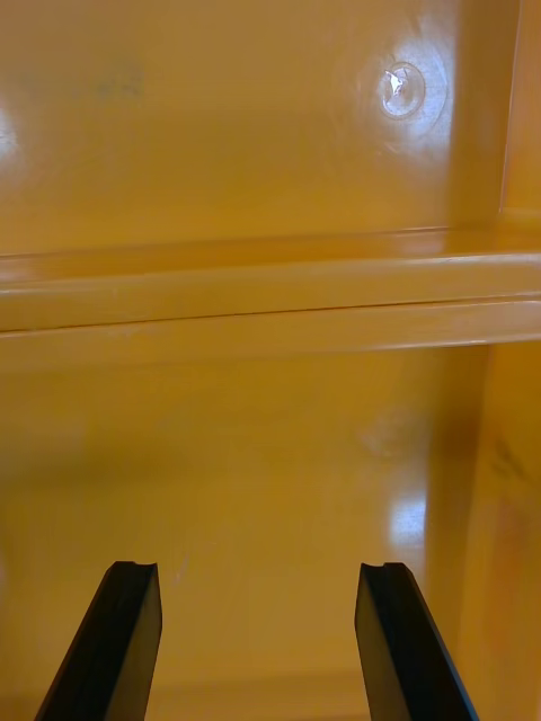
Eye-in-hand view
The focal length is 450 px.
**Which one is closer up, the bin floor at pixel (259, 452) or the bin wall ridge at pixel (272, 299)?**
The bin wall ridge.

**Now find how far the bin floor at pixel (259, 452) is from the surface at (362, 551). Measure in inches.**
3.5 inches.

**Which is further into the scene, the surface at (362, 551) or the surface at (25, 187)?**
The surface at (362, 551).

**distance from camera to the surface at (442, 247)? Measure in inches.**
6.3 inches.

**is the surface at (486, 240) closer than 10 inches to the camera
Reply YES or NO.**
YES.

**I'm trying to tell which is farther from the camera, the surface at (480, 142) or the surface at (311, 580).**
The surface at (311, 580).

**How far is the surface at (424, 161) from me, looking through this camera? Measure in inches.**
7.5 inches.

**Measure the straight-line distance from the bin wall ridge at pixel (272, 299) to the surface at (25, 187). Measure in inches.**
4.9 inches.

